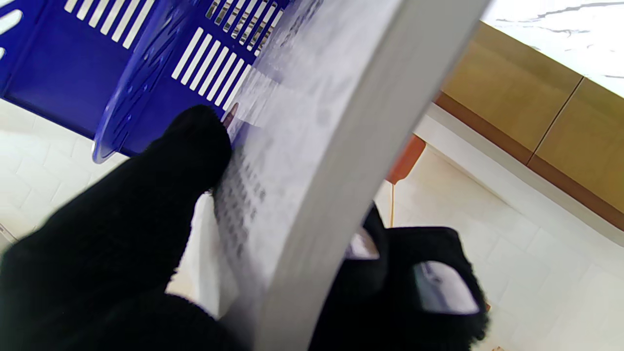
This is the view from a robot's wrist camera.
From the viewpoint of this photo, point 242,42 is 0.228 m away.
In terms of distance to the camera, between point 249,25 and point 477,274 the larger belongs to point 477,274.
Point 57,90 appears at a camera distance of 0.193 m.
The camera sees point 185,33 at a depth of 0.212 m.
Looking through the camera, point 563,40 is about 0.251 m away.
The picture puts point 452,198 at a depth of 0.455 m.
